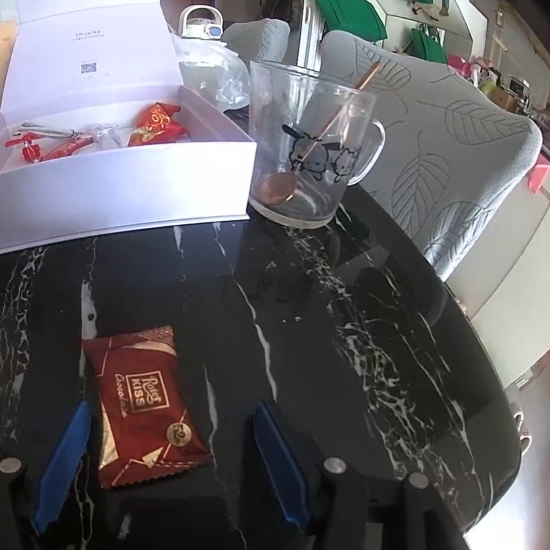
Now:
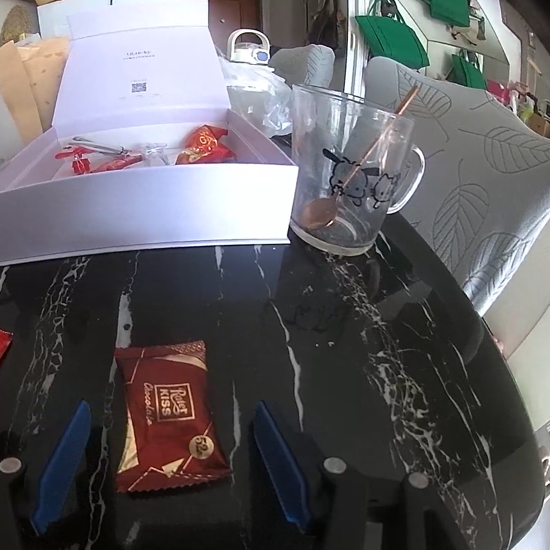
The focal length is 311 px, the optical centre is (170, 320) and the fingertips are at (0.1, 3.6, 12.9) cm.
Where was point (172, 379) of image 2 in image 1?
[142, 368]
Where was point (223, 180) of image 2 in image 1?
[180, 160]
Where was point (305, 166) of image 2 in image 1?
[261, 140]
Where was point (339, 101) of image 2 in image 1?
[298, 77]
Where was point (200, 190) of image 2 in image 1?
[156, 172]
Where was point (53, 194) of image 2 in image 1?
[6, 185]
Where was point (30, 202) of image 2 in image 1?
out of view
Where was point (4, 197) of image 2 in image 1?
out of view
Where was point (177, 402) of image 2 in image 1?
[149, 391]
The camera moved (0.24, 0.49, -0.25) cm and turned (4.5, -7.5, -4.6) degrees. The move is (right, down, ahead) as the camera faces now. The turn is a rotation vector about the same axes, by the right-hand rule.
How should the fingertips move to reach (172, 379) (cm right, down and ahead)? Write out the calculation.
Match in image 1: (142, 368)
Lens distortion: small
Corrected for the turn = (142, 368) rotated by (-4.5, 7.5, 4.6) degrees = (178, 392)
Disparity in y = 392 − 379 = 13 px
Pixels from centre = 392 − 320 = 72 px
Depth = (focal length × move down − pixels from centre × move ahead) ÷ disparity = (311 × 0.49 − 72 × (-0.25)) ÷ 13 = (152.39 − (-18)) ÷ 13 = 170.39 ÷ 13 = 13.1 cm
Right of the camera = (x − centre x) × depth ÷ focal length = (172 − 170) × 13.1 ÷ 311 = 0.1 cm
Down from the camera = (y − centre y) × depth ÷ focal length = (379 − 320) × 13.1 ÷ 311 = 2.5 cm
From the fingertips = (right, down, depth) − fingertips = (0.1, 2.5, 13.1) − (0.1, 3.6, 12.9) = (0.0, -1.1, 0.2) cm
Between the fingers? maybe
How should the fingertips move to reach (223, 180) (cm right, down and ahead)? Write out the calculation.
Match in image 1: (180, 160)
Lens distortion: too large to triangulate
Depth by eye ≈ 17.2 cm
Right of the camera ≈ 3.2 cm
Down from the camera ≈ -8.5 cm
From the fingertips = (right, down, depth) − fingertips = (3.2, -8.5, 17.2) − (0.1, 3.6, 12.9) = (3.1, -12.1, 4.3) cm
Between the fingers? no
